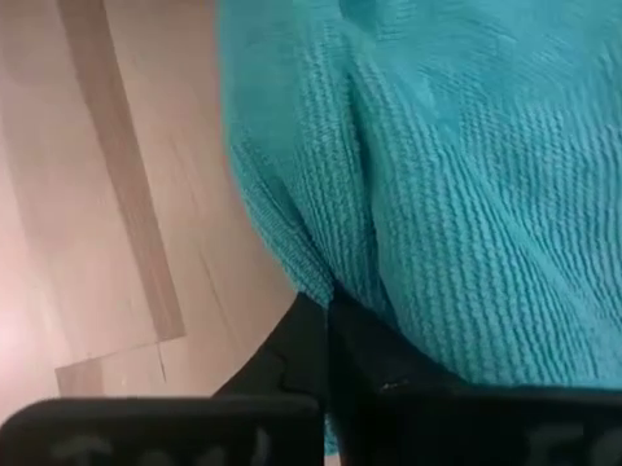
The spot at (407,255) has a depth from the camera of 0.095m.
The camera's distance to the spot at (332,387) comes out to 0.087m.
The Euclidean distance from the spot at (58,263) to the spot at (428,273) measures 0.096m.
In this image, the depth of the spot at (428,273) is roughly 0.093m.
Between the spot at (592,365) and the spot at (512,431), the nearer to the camera turns out to be the spot at (512,431).
The spot at (574,110) and the spot at (592,365) are 0.063m apart.
